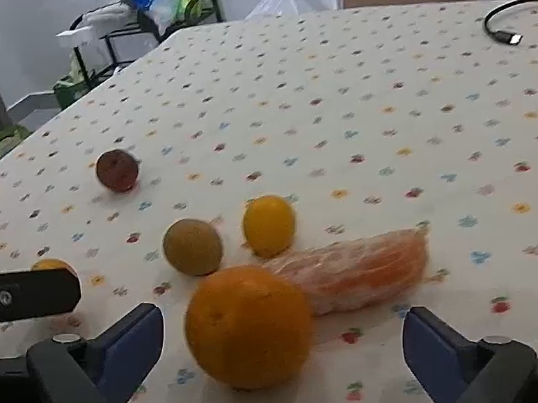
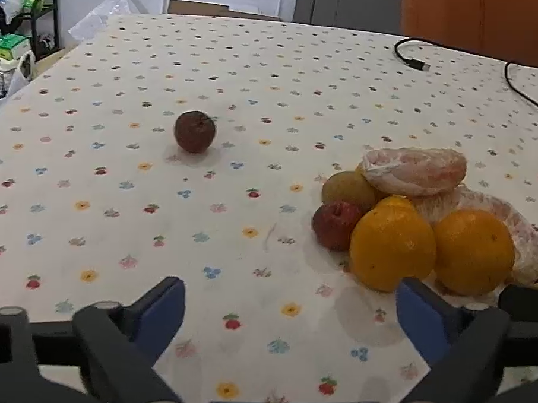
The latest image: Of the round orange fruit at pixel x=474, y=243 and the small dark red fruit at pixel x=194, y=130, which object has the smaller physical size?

the small dark red fruit

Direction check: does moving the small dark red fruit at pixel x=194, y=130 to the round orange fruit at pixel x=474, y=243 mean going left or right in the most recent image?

right

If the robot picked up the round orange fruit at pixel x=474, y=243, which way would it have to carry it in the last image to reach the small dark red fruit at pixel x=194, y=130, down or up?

up

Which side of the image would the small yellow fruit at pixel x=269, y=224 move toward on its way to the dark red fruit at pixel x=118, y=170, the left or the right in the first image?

left

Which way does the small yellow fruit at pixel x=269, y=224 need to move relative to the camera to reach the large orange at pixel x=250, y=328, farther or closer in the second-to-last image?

closer

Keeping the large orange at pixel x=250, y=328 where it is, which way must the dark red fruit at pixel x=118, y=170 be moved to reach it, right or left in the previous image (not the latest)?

right

